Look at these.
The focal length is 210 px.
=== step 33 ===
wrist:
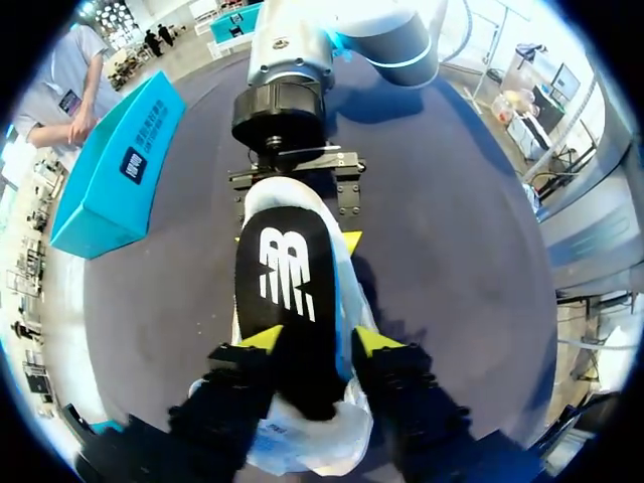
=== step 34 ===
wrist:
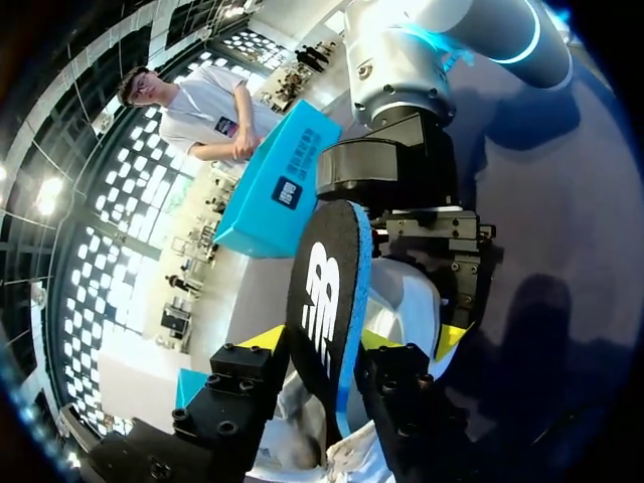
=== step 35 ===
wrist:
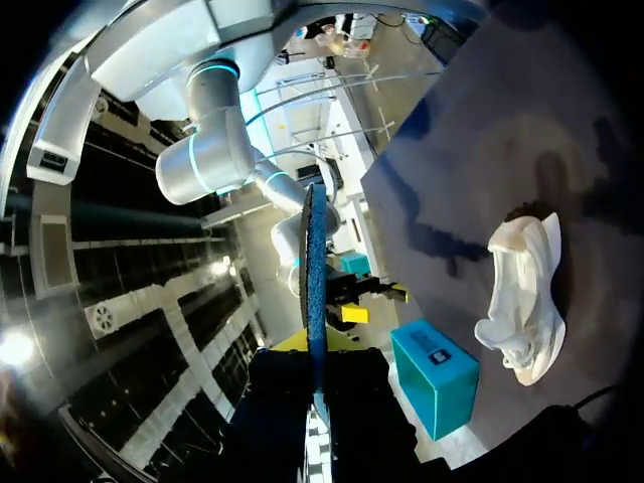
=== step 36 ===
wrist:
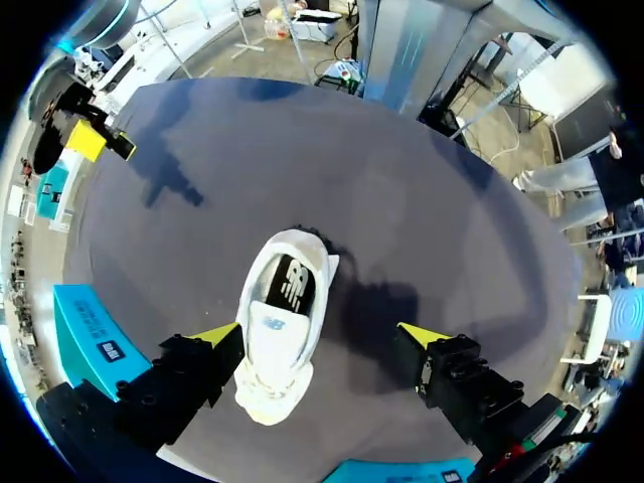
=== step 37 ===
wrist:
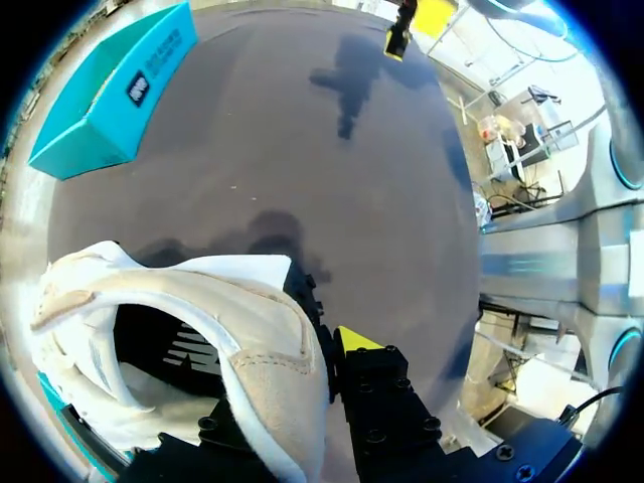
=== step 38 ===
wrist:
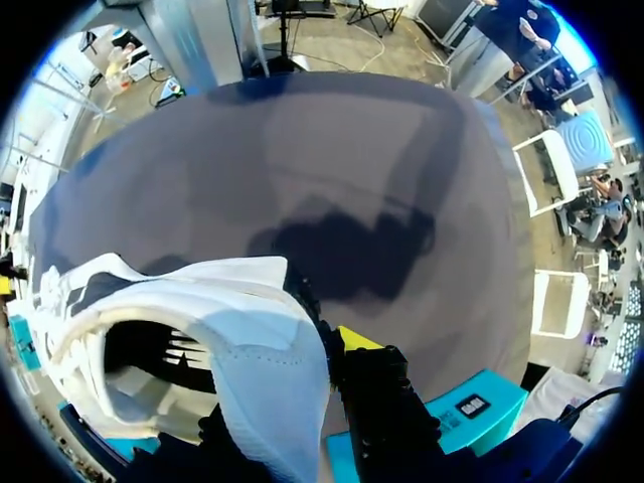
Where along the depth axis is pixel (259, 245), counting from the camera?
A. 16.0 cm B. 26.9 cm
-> B
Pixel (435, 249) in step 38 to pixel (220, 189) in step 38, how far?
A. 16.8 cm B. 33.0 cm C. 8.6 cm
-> B
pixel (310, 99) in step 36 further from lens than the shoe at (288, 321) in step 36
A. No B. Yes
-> B
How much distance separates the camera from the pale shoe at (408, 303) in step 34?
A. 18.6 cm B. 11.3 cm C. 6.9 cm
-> B
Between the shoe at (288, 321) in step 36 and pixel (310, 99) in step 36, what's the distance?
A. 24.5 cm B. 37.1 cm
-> B
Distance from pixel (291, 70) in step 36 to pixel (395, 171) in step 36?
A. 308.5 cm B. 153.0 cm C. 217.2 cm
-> B
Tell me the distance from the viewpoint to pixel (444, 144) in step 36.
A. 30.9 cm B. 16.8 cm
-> A
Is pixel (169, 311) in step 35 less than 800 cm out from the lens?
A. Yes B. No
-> A
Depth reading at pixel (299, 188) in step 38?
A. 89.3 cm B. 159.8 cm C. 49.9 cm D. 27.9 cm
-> D
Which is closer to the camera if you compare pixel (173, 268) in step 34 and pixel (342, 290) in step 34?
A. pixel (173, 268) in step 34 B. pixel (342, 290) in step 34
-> B
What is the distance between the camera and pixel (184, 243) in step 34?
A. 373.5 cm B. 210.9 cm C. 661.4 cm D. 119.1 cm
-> C
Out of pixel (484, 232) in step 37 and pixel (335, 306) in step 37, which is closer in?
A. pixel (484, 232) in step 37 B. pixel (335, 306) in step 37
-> B
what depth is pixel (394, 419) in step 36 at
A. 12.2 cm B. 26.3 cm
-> B
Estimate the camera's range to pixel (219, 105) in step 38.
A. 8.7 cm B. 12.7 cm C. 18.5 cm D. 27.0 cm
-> D
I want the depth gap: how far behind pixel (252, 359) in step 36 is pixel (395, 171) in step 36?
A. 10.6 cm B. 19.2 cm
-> A
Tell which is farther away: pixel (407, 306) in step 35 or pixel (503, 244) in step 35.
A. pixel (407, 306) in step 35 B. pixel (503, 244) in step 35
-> A
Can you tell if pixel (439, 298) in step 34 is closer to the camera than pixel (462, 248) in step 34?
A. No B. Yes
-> A
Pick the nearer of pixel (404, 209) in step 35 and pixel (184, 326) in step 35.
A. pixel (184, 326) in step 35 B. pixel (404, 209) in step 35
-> B
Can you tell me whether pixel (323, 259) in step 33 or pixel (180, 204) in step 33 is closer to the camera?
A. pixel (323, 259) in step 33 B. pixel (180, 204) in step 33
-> A
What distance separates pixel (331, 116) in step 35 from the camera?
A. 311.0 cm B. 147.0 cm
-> A
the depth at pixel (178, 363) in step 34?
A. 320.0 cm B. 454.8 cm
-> B
